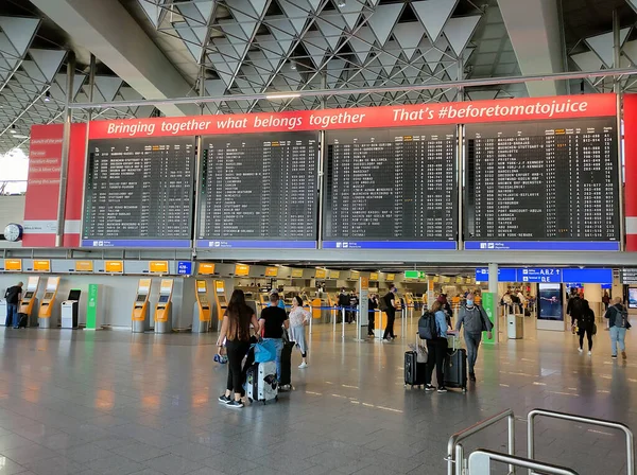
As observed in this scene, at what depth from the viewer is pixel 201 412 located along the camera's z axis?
18.9ft

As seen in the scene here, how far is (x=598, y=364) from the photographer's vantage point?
10.7 m

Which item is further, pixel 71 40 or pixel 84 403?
pixel 71 40

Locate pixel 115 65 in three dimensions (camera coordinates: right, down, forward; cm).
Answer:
(-511, -433, 1253)

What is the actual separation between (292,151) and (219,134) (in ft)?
5.08

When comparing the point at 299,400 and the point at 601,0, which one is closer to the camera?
the point at 299,400

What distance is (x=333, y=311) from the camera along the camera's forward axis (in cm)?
2311

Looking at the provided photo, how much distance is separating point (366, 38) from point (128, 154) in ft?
22.9

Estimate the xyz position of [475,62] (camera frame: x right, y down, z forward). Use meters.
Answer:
(4.51, -5.07, 14.38)

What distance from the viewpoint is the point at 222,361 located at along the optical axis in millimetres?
9375

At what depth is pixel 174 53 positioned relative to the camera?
1455cm

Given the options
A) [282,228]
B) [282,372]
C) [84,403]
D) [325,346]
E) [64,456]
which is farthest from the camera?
[325,346]

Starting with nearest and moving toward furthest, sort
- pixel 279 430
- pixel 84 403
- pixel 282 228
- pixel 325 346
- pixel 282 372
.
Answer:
pixel 279 430, pixel 84 403, pixel 282 372, pixel 282 228, pixel 325 346

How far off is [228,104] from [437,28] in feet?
30.8

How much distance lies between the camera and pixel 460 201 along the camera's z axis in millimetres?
8617

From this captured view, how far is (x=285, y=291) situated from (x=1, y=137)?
16.4 m

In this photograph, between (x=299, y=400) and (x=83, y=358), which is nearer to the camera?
(x=299, y=400)

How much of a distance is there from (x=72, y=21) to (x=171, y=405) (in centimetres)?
826

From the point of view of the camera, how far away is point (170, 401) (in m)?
6.33

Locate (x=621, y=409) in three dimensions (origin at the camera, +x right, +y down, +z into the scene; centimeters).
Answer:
(389, 221, 640)

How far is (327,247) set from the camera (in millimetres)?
9086

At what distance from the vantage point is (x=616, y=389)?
782cm

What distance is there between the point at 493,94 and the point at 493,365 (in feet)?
31.7
